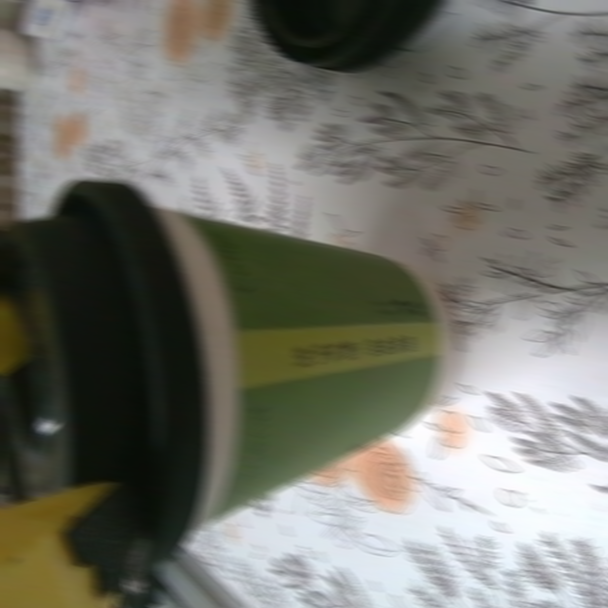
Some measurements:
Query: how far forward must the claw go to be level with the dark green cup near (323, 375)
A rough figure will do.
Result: 3 centimeters
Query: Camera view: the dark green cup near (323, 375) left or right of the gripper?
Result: left
